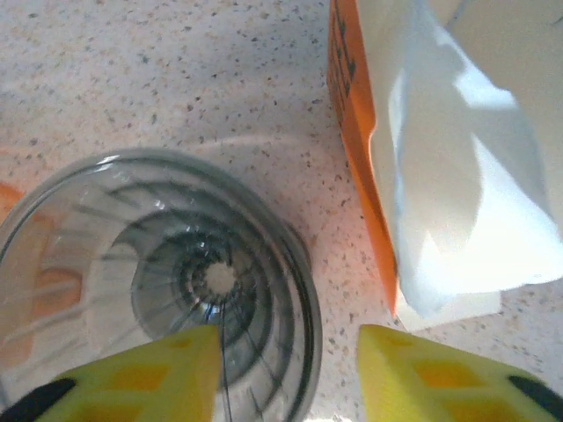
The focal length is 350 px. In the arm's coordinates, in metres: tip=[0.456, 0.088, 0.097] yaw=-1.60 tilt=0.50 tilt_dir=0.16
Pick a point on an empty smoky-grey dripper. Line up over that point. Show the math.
Empty smoky-grey dripper: at (176, 281)
Going straight down, the gripper lands at: (289, 335)
Error right in the picture ≈ -0.061 m
Error up in the picture ≈ 0.005 m
Picture right, in the arm's axes = (cos(yaw), sin(yaw)) = (cos(-1.60), sin(-1.60)) = (-0.029, -1.000)
Picture up, in the arm's axes = (-sin(yaw), cos(yaw)) = (1.000, -0.029)
Move = error right × picture right + error up × picture up = -0.061 × (-0.029, -1.000) + 0.005 × (1.000, -0.029) = (0.007, 0.061) m
Target = tip + move = (0.456, 0.088) + (0.007, 0.061) = (0.463, 0.149) m
Distance to move = √(0.007² + 0.061²) = 0.061 m
Lined up already (within 0.02 m)? 0.061 ≥ 0.02, so no
